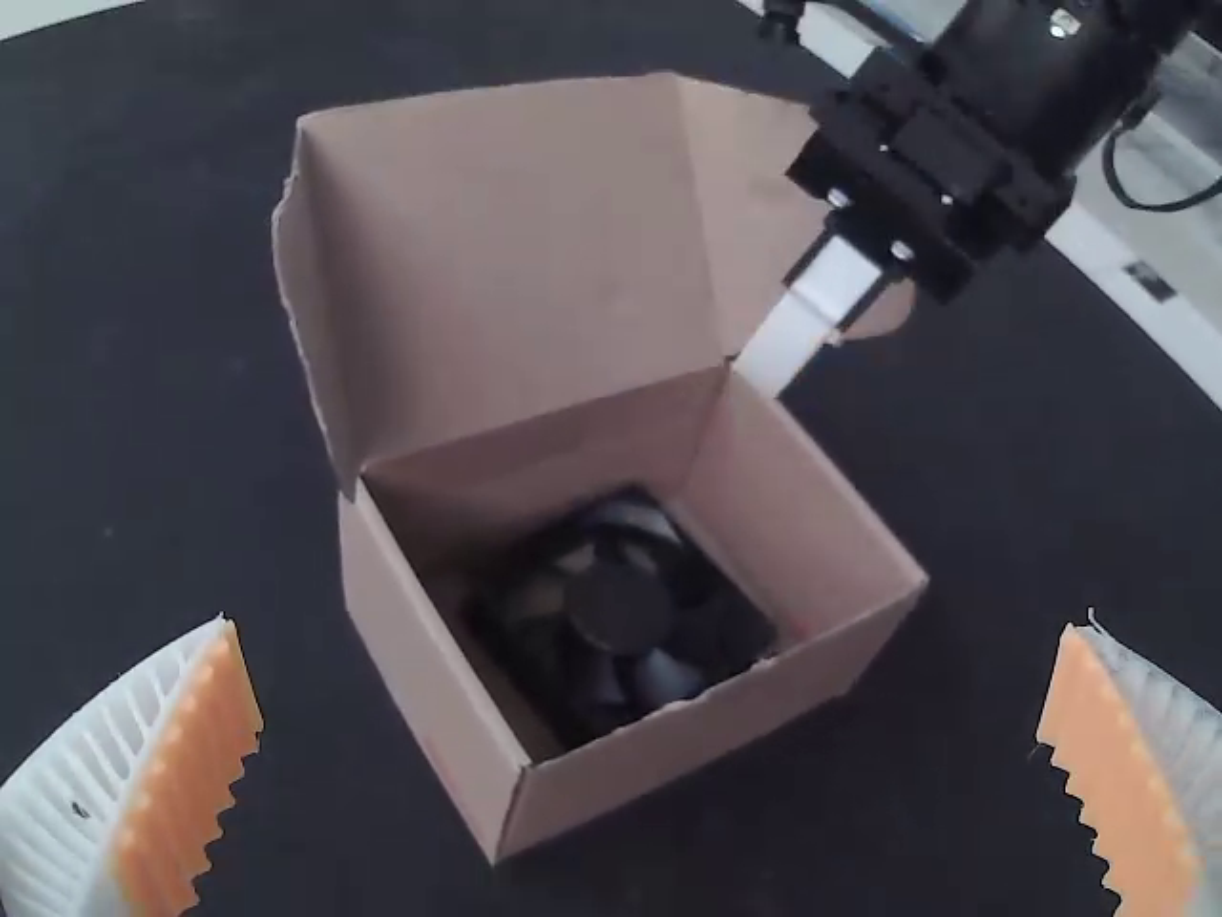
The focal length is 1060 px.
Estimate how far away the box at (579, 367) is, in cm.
39.7
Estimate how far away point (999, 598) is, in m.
0.507
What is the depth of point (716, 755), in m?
0.400
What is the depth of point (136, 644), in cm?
37.0
